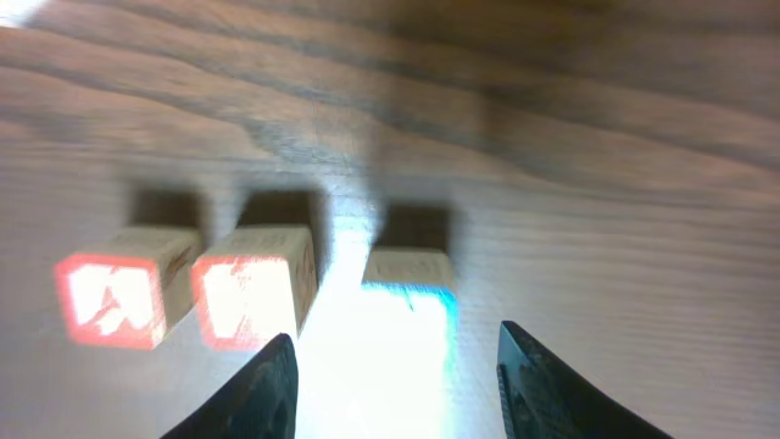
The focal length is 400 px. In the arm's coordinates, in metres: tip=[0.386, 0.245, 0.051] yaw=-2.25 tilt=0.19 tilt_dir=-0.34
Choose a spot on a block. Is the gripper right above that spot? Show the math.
Block: pixel (252, 273)
Spot straight below the gripper: (391, 313)
Error right in the picture ≈ -0.041 m
Error up in the picture ≈ 0.012 m
Picture right, in the arm's axes = (cos(yaw), sin(yaw)) = (cos(-2.25), sin(-2.25)) = (-0.628, -0.778)
Picture up, in the arm's axes = (-sin(yaw), cos(yaw)) = (0.778, -0.628)
Move = error right * picture right + error up * picture up = -0.041 * (-0.628, -0.778) + 0.012 * (0.778, -0.628) = (0.035, 0.024) m
Goal = tip + move = (0.386, 0.245) + (0.035, 0.024) = (0.421, 0.269) m
Length of the move = sqrt(0.035^2 + 0.024^2) = 0.042 m
Lined up (within 0.02 m)? 0.042 >= 0.02, so no
